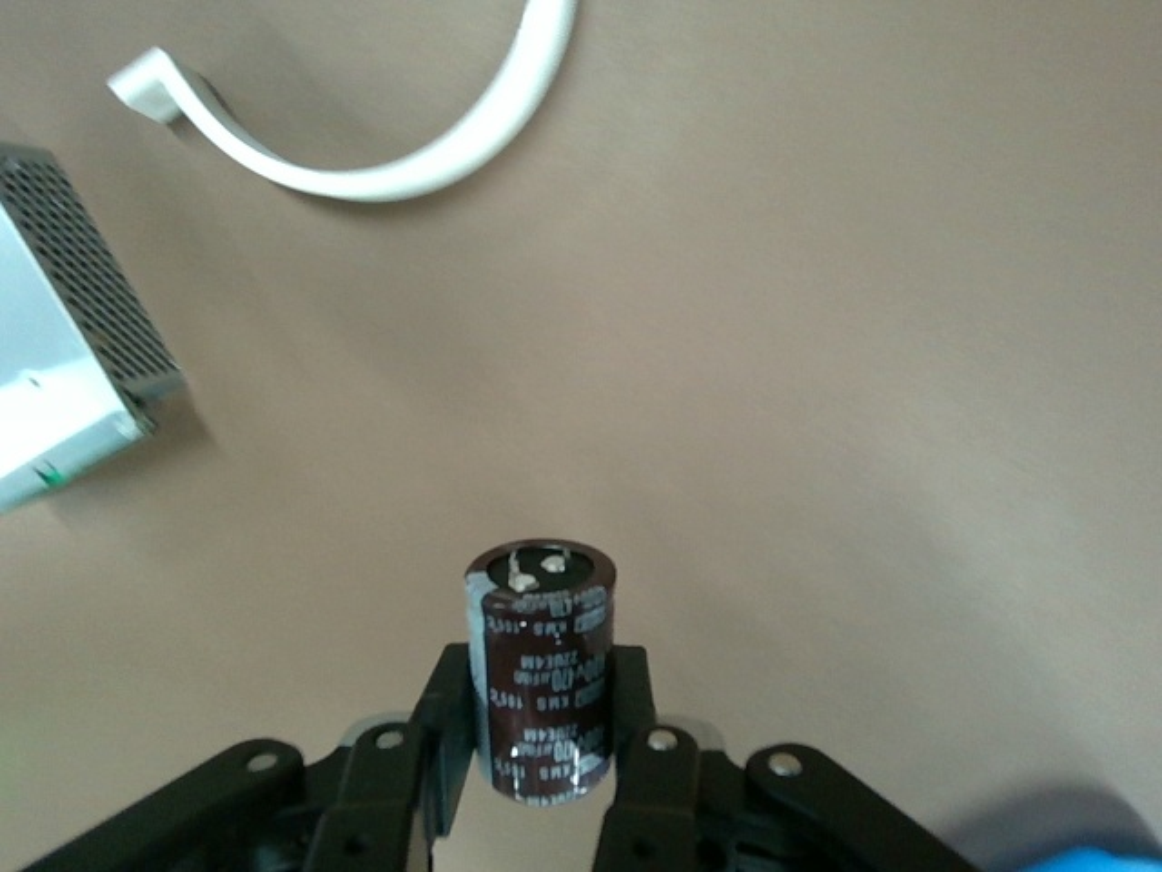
is the dark capacitor at (541, 665) thinner than 1 centimeter across
Yes or no? Answer: No
I'd like the real length of the dark capacitor at (541, 665), please. Use centimeters. Answer: Around 5.3 centimeters
Where along the depth axis is the grey metal box at (66, 346), counting from the camera (centimeters)? Answer: Around 26.9 centimeters
